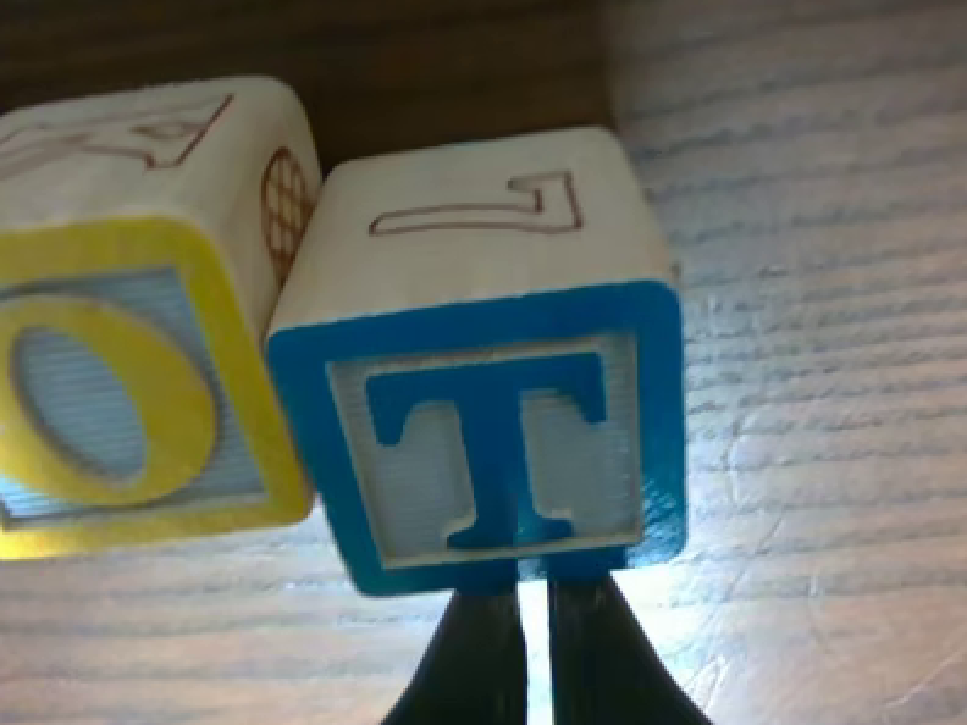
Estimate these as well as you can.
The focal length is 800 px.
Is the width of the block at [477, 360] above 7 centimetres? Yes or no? no
